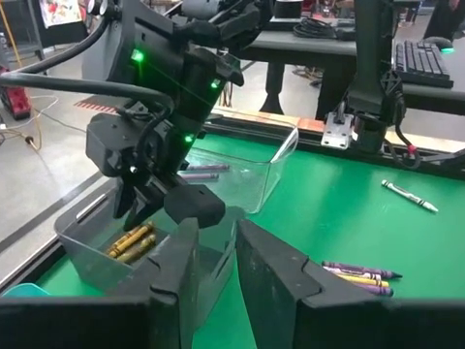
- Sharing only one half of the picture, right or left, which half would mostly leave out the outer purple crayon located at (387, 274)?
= left
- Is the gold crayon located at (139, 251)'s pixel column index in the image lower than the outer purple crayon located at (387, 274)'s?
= yes
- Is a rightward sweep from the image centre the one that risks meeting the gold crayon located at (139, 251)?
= no
